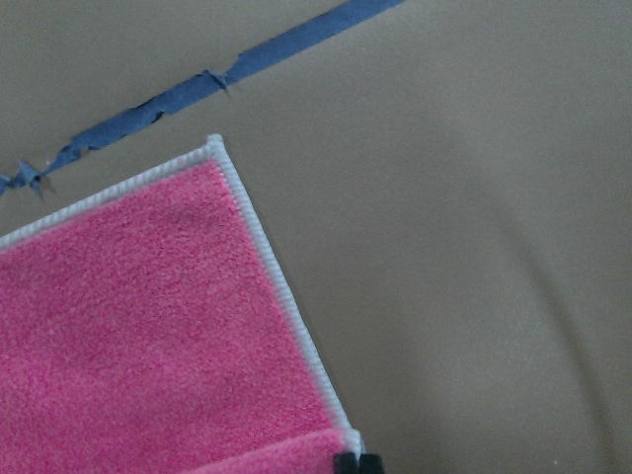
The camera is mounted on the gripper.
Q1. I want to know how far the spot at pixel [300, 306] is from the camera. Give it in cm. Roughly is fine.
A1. about 19 centimeters

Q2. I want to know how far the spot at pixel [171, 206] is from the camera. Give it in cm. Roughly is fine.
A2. about 19 centimeters

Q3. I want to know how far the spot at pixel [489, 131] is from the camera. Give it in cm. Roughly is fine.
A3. about 18 centimeters

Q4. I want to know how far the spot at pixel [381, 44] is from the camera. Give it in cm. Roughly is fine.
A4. about 19 centimeters

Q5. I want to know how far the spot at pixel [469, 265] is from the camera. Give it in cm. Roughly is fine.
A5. about 19 centimeters

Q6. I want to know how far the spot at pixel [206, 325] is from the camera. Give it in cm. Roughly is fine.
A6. about 19 centimeters

